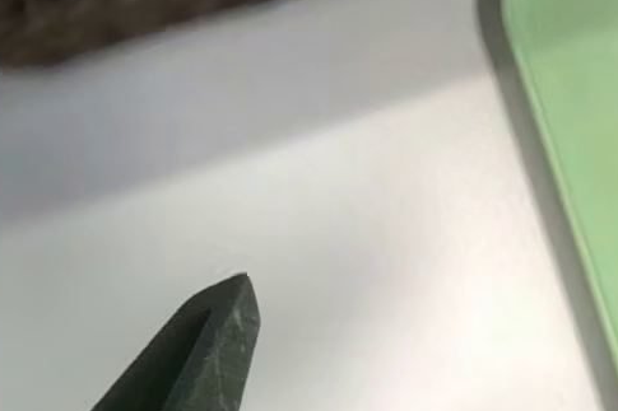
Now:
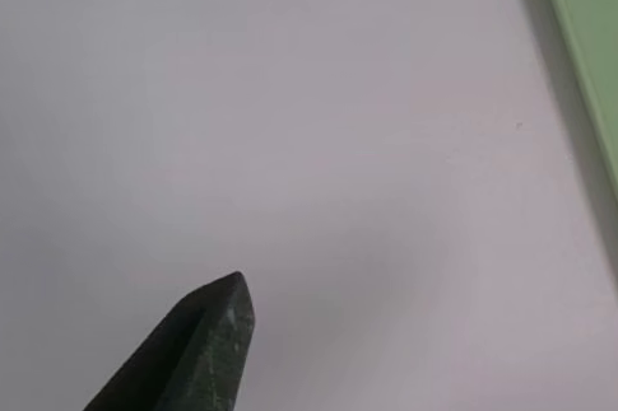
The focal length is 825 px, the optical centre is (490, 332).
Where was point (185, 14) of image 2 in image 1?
[239, 266]
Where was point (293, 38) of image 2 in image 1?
[339, 289]
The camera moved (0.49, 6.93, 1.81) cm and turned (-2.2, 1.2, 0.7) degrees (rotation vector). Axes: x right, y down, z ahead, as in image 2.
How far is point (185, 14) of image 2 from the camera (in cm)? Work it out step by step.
In image 1: (239, 266)
Lens distortion: small
Without the rotation = (239, 266) rotated by (2.2, -1.2, -0.7) degrees = (218, 237)
Parallax in y = 237 - 14 = 223 px
Pixels from centre = 237 - 332 = -95 px
Depth = (focal length · move down - pixels from centre · move ahead) / parallax = (825 · 6.93 - (-95) · 1.81) / 223 = (5717.25 - (-171.95)) / 223 = 5889.2 / 223 = 26.4 cm
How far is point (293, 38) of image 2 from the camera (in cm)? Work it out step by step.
In image 1: (339, 289)
Lens distortion: small
Without the rotation = (339, 289) rotated by (2.2, -1.2, -0.7) degrees = (320, 259)
Parallax in y = 259 - 38 = 221 px
Pixels from centre = 259 - 332 = -73 px
Depth = (focal length · move down - pixels from centre · move ahead) / parallax = (825 · 6.93 - (-73) · 1.81) / 221 = (5717.25 - (-132.13)) / 221 = 5849.38 / 221 = 26.5 cm
